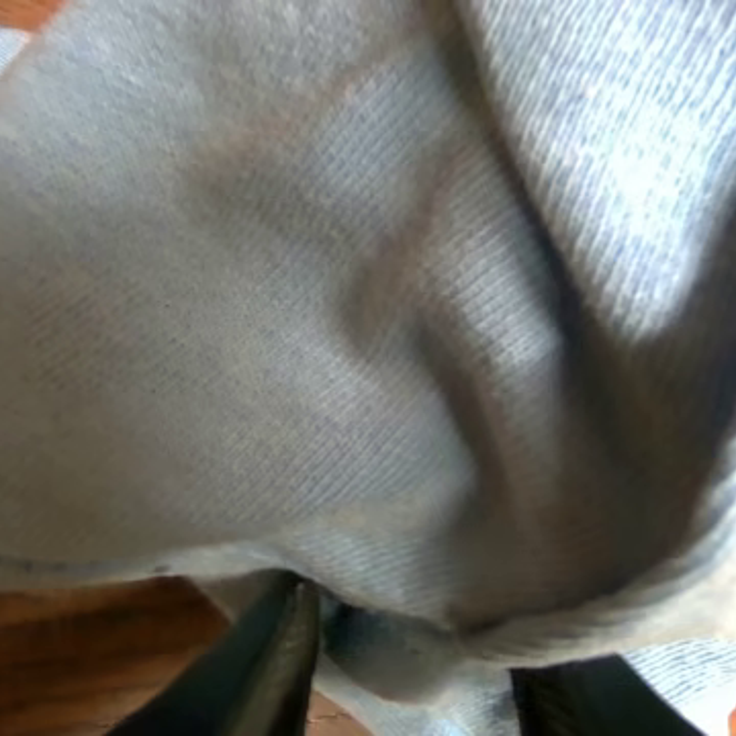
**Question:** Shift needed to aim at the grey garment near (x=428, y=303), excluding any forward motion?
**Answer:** right by 0.1 inches, then up by 1.8 inches

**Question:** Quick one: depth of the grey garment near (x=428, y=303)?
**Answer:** roughly 2.9 inches

